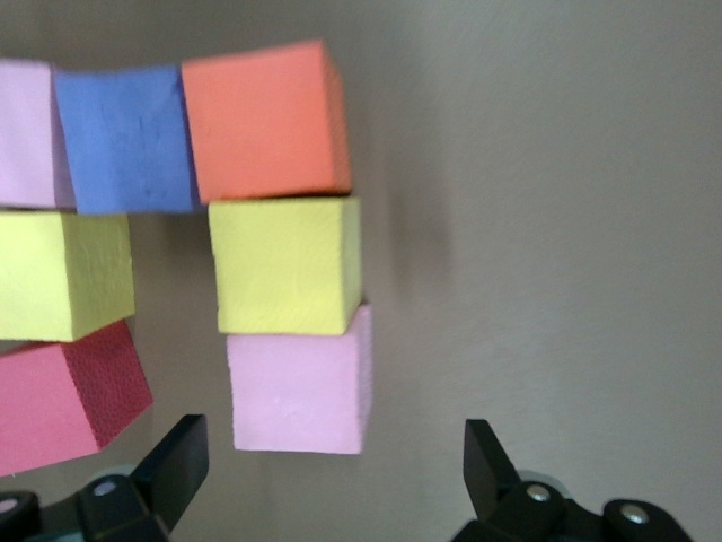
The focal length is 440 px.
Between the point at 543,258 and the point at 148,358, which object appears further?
the point at 148,358

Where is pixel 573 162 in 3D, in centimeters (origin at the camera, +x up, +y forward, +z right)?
(6.0, 22.9, 11.0)

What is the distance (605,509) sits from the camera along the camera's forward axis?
0.10 meters

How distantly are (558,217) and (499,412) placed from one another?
0.12m

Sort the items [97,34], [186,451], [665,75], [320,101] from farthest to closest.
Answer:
1. [97,34]
2. [665,75]
3. [320,101]
4. [186,451]

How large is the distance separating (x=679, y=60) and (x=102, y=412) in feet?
1.15

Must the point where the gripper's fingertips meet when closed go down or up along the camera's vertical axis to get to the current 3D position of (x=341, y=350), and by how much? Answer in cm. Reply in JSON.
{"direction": "up", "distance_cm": 2.8}

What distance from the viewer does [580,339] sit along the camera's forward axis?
244 mm

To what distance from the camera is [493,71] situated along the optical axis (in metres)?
0.23

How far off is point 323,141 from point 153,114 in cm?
7.8

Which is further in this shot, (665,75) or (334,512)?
(334,512)

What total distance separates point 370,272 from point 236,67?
0.407 feet

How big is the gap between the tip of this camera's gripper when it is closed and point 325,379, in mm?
40

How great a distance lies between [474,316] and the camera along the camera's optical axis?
24.9cm

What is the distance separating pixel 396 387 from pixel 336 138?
5.77 inches

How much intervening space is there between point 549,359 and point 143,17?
30.0cm

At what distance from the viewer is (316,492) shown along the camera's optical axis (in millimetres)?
279

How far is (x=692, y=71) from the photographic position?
21.6 cm

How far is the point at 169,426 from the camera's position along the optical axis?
0.932 feet

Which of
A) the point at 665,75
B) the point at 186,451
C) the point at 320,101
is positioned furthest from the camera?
the point at 665,75

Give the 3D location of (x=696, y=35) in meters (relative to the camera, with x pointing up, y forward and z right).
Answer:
(0.117, 0.213, 0.162)

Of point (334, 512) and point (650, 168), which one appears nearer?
point (650, 168)

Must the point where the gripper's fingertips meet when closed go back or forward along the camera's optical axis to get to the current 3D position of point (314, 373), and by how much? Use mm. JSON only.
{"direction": "forward", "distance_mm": 36}

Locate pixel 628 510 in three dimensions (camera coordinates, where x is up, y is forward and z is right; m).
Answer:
(-0.052, 0.096, 0.058)

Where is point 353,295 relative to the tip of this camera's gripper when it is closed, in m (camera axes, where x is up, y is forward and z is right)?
(0.053, 0.052, 0.005)

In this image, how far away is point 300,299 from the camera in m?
0.20

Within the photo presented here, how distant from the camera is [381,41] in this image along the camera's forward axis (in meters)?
0.23
